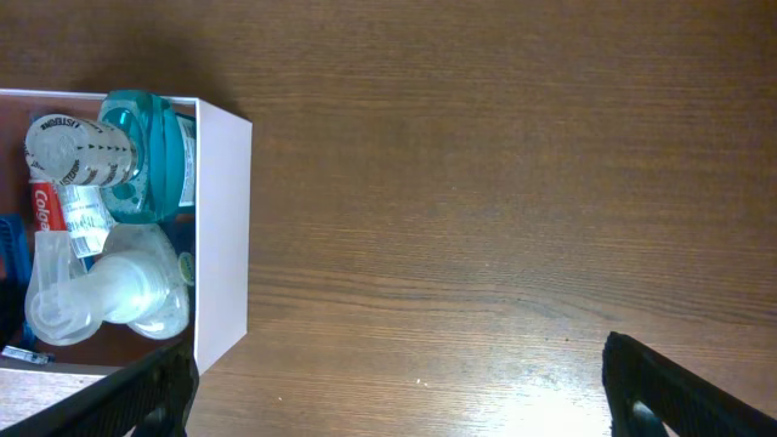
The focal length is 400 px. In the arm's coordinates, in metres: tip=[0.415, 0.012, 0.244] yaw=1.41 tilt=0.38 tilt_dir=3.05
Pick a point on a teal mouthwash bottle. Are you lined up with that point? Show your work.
Teal mouthwash bottle: at (125, 152)
Spot straight below the gripper: (394, 243)
Gap right in the image ≈ -0.138 m
Gap up in the image ≈ 0.064 m
Image right, in the arm's axes = (cos(yaw), sin(yaw)) = (cos(1.41), sin(1.41)) = (0.160, 0.987)
Image up, in the arm's axes = (-sin(yaw), cos(yaw)) = (-0.987, 0.160)
Move = gap right * image right + gap up * image up = -0.138 * (0.160, 0.987) + 0.064 * (-0.987, 0.160) = (-0.085, -0.126) m
Target = tip + move = (0.415, 0.012) + (-0.085, -0.126) = (0.330, -0.114) m
Length of the move = sqrt((-0.085)^2 + (-0.126)^2) = 0.152 m
Lined up (within 0.02 m)? 0.152 >= 0.02, so no
